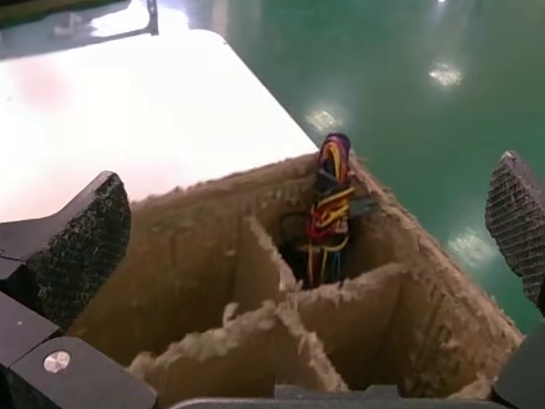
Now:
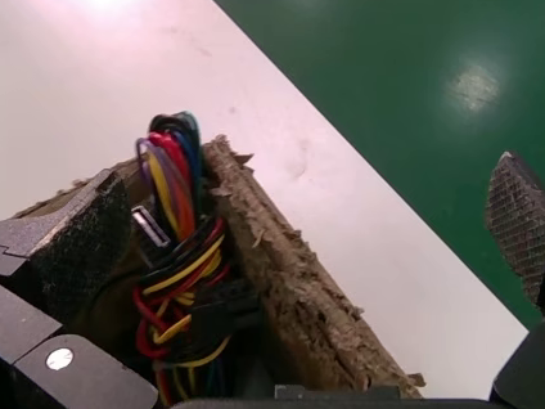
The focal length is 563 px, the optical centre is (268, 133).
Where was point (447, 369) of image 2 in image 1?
hidden
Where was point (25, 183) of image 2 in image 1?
hidden
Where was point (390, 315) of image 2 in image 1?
hidden
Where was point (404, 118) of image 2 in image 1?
hidden
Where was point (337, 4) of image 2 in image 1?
[359, 140]
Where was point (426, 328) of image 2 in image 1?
hidden
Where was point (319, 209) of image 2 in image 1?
hidden
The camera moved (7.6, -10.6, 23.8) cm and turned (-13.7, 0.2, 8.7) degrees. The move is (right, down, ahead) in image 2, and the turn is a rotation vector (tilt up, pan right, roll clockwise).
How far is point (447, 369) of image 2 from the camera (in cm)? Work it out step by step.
In image 1: hidden, so can't triangulate
Estimated depth ≈ 41.3 cm
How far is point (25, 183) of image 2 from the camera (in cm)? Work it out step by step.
In image 1: hidden, so can't triangulate
Estimated depth ≈ 55.5 cm
